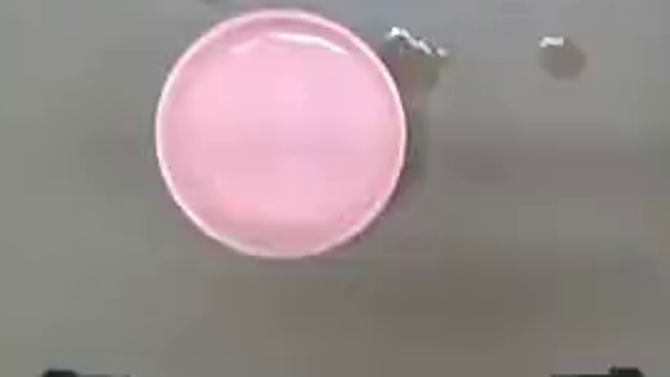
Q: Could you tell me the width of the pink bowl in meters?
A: around 0.134 m
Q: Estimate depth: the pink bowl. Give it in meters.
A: around 0.549 m
